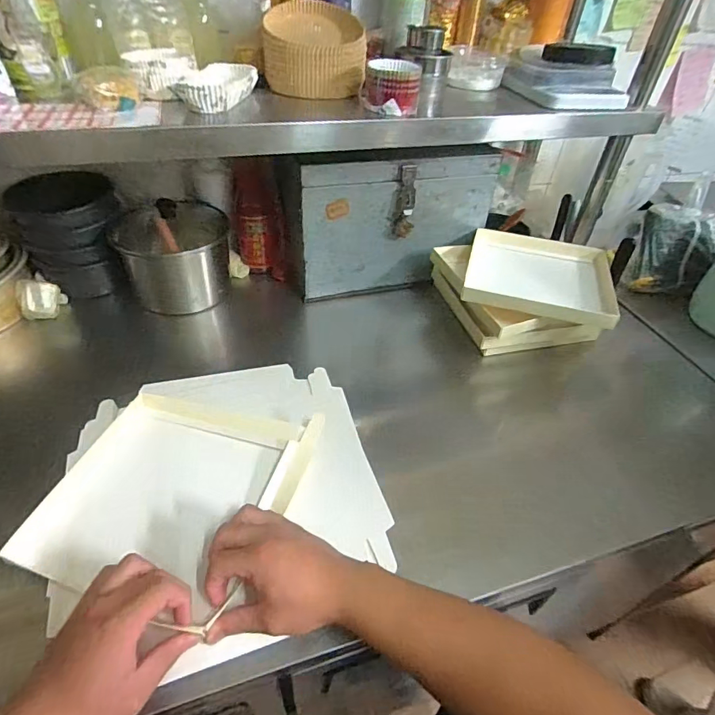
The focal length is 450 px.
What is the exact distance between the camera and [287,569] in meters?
0.401

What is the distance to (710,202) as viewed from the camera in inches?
34.47

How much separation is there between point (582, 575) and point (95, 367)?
1212mm

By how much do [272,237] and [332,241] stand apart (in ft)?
0.543

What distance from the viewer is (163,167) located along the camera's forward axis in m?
0.801

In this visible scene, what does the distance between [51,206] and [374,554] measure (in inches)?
28.66

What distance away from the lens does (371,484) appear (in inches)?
21.10

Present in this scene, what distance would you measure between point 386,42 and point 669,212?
2.092ft

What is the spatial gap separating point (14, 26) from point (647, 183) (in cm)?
109.3

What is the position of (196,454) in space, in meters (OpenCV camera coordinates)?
(-0.199, 0.120, 0.555)

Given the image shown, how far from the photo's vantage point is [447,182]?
757 millimetres

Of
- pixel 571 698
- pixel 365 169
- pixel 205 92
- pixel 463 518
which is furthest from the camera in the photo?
pixel 463 518

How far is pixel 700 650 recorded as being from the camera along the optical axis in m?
1.084

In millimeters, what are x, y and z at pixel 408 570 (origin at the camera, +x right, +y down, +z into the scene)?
(118, 497, 1049)

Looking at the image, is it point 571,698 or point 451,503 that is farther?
point 451,503

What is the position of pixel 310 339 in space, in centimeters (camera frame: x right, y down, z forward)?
(-10.5, -4.0, 101.4)

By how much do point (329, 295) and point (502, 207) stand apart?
481 millimetres

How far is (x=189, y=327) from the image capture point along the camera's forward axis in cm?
84.4

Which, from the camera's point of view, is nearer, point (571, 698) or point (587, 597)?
point (571, 698)

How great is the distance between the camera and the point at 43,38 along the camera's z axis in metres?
0.578

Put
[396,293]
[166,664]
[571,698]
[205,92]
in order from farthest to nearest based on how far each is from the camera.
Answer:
[396,293], [205,92], [166,664], [571,698]

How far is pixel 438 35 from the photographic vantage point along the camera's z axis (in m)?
0.694

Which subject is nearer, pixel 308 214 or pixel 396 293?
pixel 308 214
